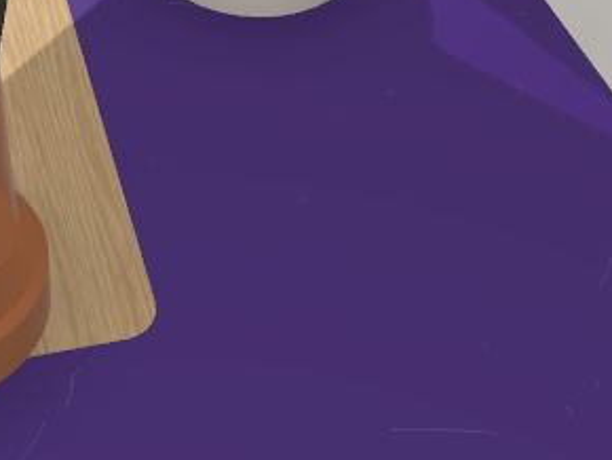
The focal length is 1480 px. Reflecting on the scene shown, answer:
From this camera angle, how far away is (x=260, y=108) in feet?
2.242

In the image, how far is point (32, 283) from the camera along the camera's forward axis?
564 mm

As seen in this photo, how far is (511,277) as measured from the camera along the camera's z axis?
635mm

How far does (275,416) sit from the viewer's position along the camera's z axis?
1.896 feet

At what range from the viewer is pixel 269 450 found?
0.568 meters
